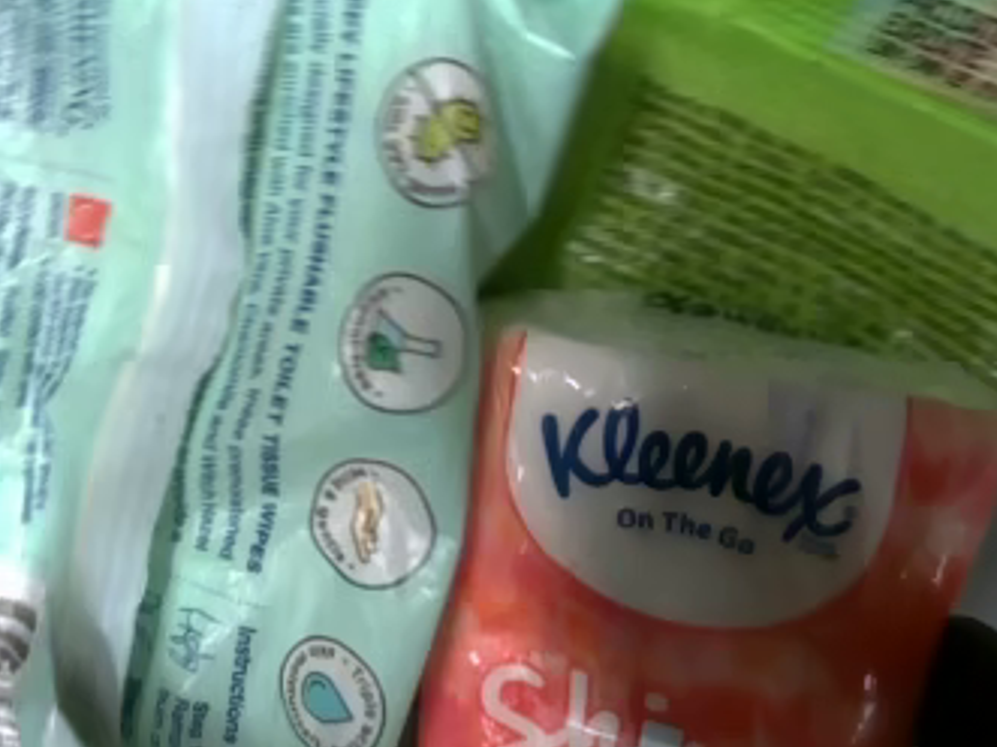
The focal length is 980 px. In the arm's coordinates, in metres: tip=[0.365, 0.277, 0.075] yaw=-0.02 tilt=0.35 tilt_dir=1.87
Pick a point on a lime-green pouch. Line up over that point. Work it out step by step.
Lime-green pouch: at (902, 82)
Going straight down, the gripper lands at: (426, 661)
Offset right in the image ≈ 0.053 m
Offset up in the image ≈ 0.061 m
Image right, in the arm's axes = (cos(yaw), sin(yaw)) = (cos(-0.02), sin(-0.02)) = (1.000, -0.020)
Image up, in the arm's axes = (-sin(yaw), cos(yaw)) = (0.020, 1.000)
Move = offset right × image right + offset up × image up = 0.053 × (1.000, -0.020) + 0.061 × (0.020, 1.000) = (0.054, 0.060) m
Goal = tip + move = (0.365, 0.277) + (0.054, 0.060) = (0.419, 0.337) m
Length of the move = √(0.054² + 0.060²) = 0.081 m
Lined up before the move (within 0.02 m)? 0.081 ≥ 0.02, so no
